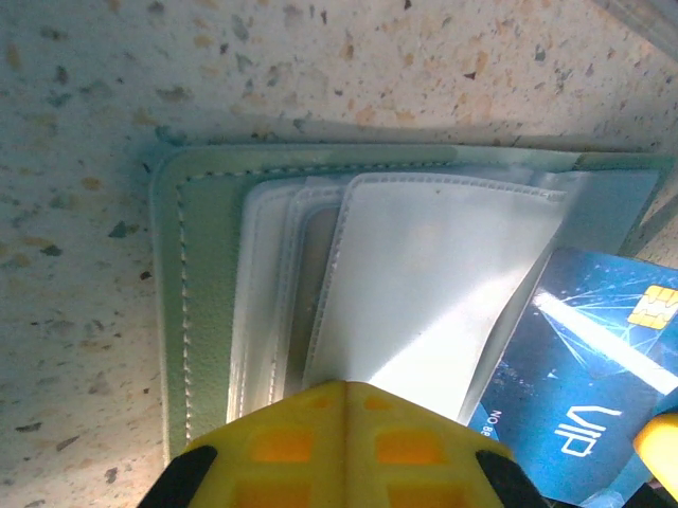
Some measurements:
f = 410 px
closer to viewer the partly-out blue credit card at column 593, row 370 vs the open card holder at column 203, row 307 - The open card holder
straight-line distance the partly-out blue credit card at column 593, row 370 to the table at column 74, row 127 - 13.0 cm
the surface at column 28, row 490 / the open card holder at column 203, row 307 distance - 4.5 cm
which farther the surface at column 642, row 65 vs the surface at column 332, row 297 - The surface at column 642, row 65
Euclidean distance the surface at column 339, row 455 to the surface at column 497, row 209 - 6.3 cm
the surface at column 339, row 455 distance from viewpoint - 6.3 cm
